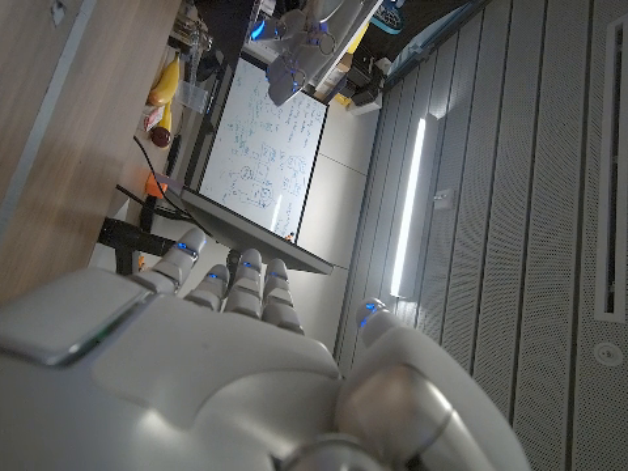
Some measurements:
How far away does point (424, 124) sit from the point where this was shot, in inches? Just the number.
85.4

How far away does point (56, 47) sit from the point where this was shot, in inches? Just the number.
8.6

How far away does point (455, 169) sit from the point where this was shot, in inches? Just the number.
76.3

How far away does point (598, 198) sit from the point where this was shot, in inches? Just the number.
48.1

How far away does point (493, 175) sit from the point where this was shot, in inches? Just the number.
65.9

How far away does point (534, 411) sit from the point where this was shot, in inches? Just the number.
47.1

